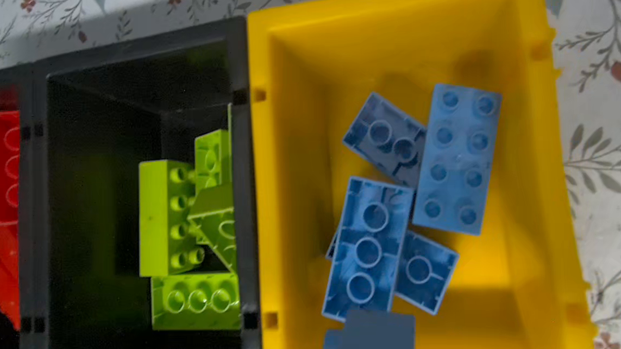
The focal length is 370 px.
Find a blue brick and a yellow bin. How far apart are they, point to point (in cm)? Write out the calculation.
Blue brick: pixel (465, 110), depth ≈ 17.1 cm
Yellow bin: pixel (458, 29), depth ≈ 16.6 cm
Offset across the image ≈ 3.4 cm
Depth offset = 17.1 - 16.6 = 0.5 cm
Distance = √(offset across the image² + depth offset²) = √(3.4² + 0.5²) = 3.4 cm
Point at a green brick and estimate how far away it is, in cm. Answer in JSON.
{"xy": [168, 250], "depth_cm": 21.4}
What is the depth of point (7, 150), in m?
0.216
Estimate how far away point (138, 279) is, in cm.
22.8
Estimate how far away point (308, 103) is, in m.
0.199
